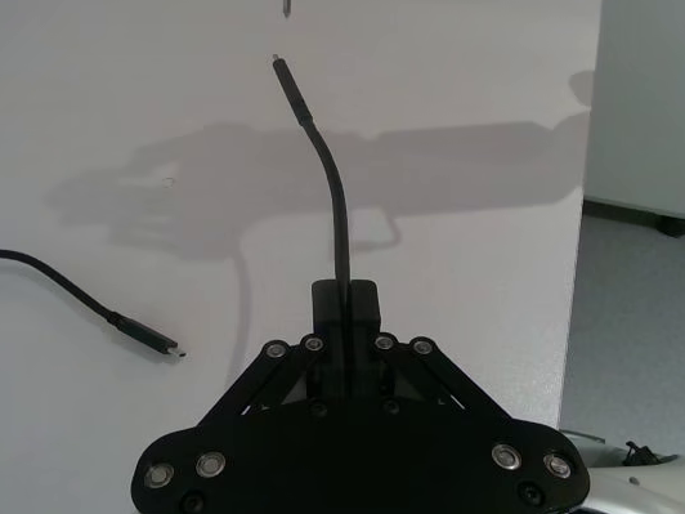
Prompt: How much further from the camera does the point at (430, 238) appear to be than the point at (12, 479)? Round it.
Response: ~9 cm

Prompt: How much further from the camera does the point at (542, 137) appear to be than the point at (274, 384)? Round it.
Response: ~21 cm

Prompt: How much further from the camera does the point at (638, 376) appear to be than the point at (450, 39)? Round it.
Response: ~102 cm

